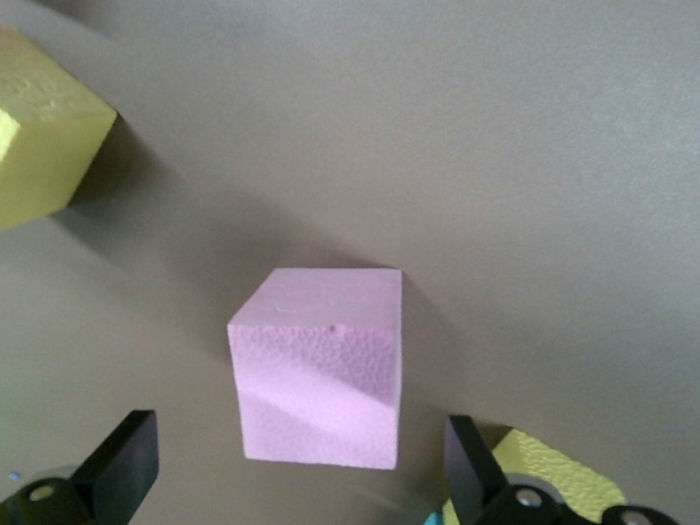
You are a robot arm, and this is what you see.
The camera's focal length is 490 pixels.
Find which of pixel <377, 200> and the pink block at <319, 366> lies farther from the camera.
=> Pixel <377, 200>
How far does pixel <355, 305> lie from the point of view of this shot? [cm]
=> About 18.6 cm
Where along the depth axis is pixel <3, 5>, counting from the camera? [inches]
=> About 8.2 in
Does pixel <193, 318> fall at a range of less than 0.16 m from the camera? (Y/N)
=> N
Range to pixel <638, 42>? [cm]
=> About 18.4 cm
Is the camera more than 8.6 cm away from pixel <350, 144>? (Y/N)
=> Y
